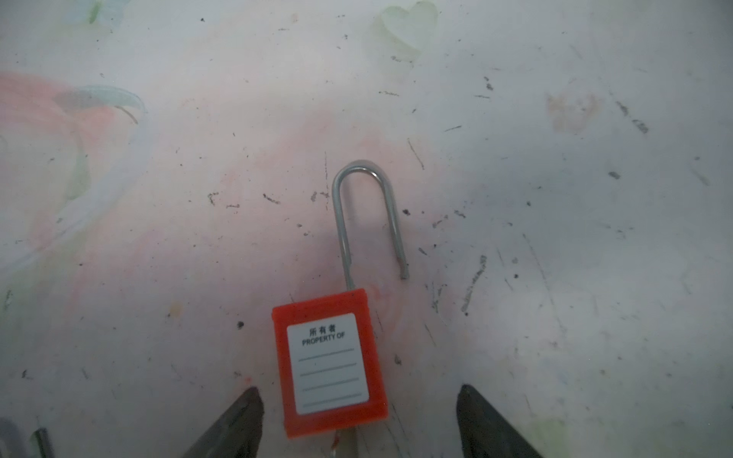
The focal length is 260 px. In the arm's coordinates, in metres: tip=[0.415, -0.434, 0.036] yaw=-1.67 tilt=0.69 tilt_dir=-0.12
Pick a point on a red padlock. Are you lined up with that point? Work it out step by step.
Red padlock: pixel (334, 396)
Where the gripper would land if it went straight down: (354, 397)
Offset right in the image ≈ -0.008 m
Offset up in the image ≈ 0.000 m
Image right, in the arm's axes = (cos(yaw), sin(yaw)) = (cos(-1.67), sin(-1.67)) = (-0.099, -0.995)
Image up, in the arm's axes = (-sin(yaw), cos(yaw)) = (0.995, -0.099)
Move = offset right × image right + offset up × image up = -0.008 × (-0.099, -0.995) + 0.000 × (0.995, -0.099) = (0.001, 0.008) m
Target = tip + move = (0.415, -0.434) + (0.001, 0.008) = (0.416, -0.426) m
Distance to move = √(0.001² + 0.008²) = 0.008 m
Lined up (within 0.02 m)? 0.008 < 0.02, so yes
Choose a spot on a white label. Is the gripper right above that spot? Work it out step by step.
White label: pixel (326, 361)
Where the gripper would land if it went straight down: (354, 397)
Offset right in the image ≈ -0.011 m
Offset up in the image ≈ 0.011 m
Image right, in the arm's axes = (cos(yaw), sin(yaw)) = (cos(-1.67), sin(-1.67)) = (-0.099, -0.995)
Image up, in the arm's axes = (-sin(yaw), cos(yaw)) = (0.995, -0.099)
Move = offset right × image right + offset up × image up = -0.011 × (-0.099, -0.995) + 0.011 × (0.995, -0.099) = (0.012, 0.010) m
Target = tip + move = (0.415, -0.434) + (0.012, 0.010) = (0.427, -0.424) m
Distance to move = √(0.012² + 0.010²) = 0.016 m
Lined up (within 0.02 m)? 0.016 < 0.02, so yes
